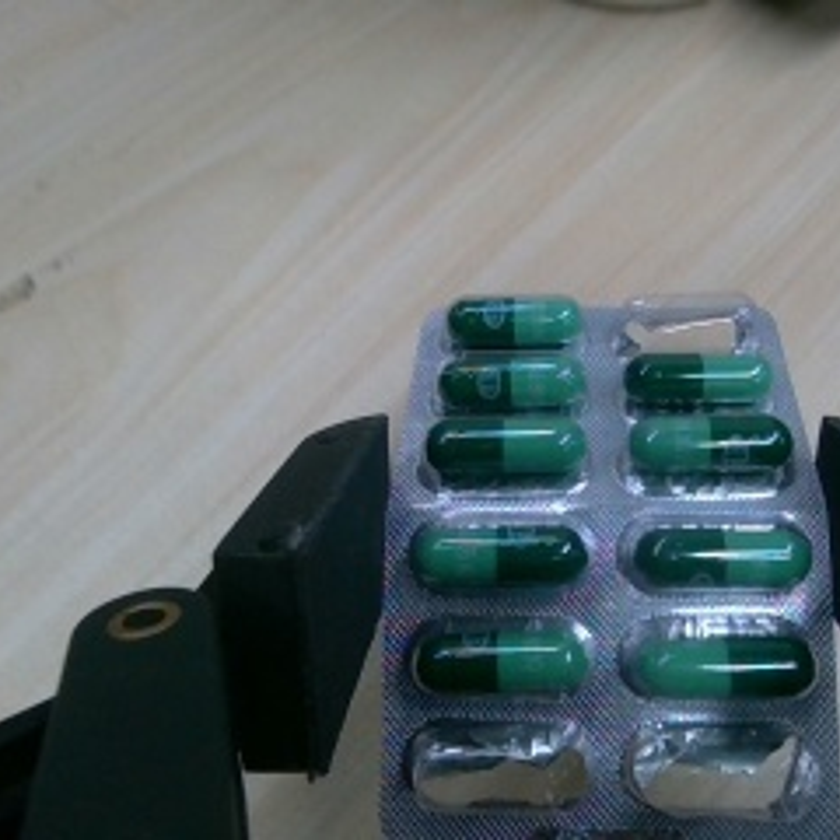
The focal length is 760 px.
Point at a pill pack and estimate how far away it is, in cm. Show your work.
Pixel: (610, 659)
Edges: (386, 567), (827, 567)
Apparent span = 827 - 386 = 441 px
Actual span ≈ 5.0 cm
Distance = focal length × actual span / apparent span = 760 × 5.0 / 441 = 8.6 cm
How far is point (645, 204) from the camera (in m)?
0.187
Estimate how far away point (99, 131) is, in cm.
19.0
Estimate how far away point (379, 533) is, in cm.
8.8
